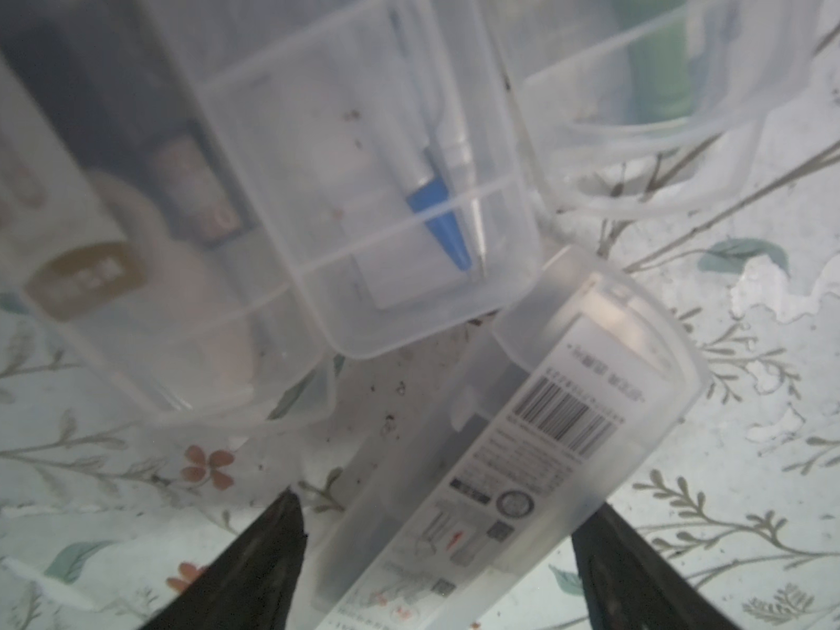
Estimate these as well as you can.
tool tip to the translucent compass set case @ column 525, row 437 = 3.7 cm.
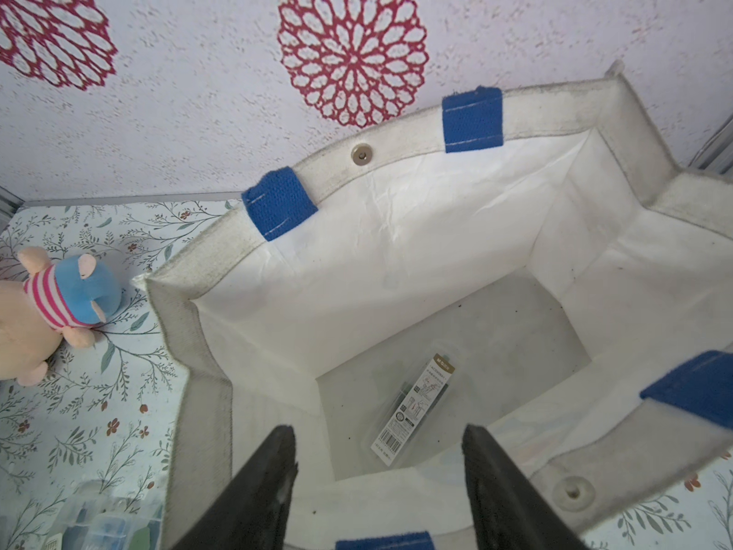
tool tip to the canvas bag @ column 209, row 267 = 14.5 cm.
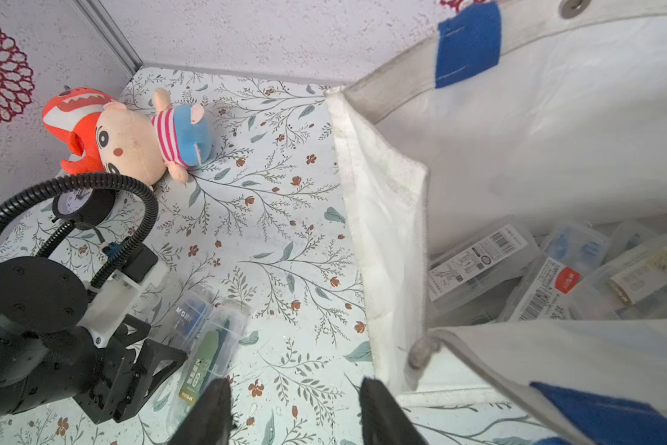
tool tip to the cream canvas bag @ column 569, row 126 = 28.0 cm.
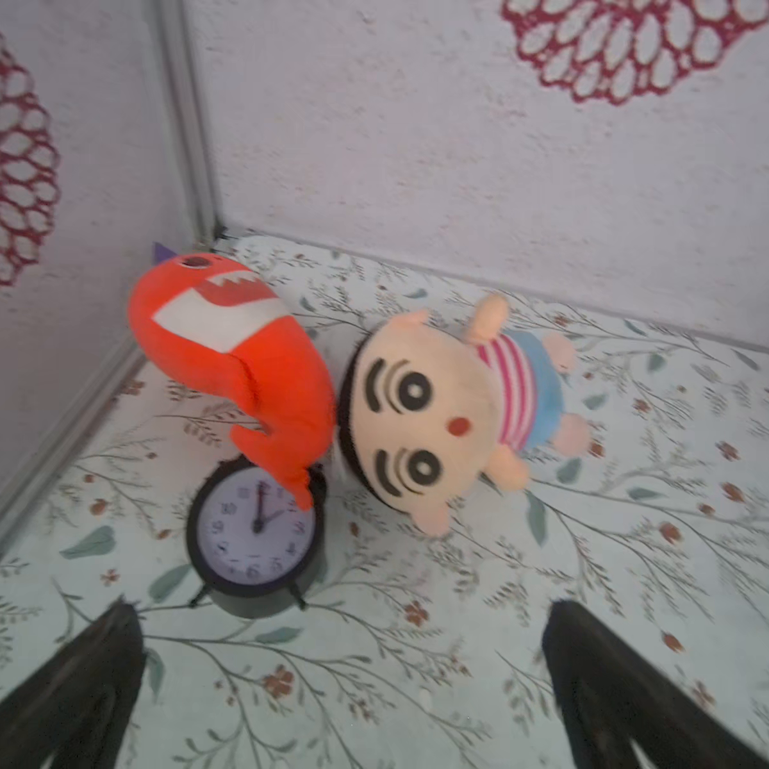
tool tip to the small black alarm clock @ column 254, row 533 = 17.5 cm.
